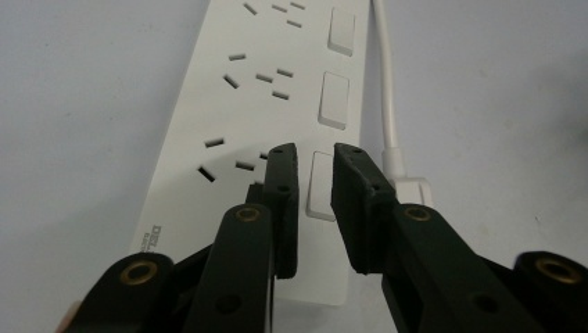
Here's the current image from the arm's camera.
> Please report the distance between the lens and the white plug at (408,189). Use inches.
5.3 in.
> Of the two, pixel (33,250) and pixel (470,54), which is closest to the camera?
Pixel (33,250).
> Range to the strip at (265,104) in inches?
5.4 in.
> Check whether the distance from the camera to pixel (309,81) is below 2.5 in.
No.
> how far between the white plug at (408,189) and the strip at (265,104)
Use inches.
2.9 in.
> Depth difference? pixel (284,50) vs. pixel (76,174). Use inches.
0.8 in.
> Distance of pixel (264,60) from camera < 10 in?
Yes.
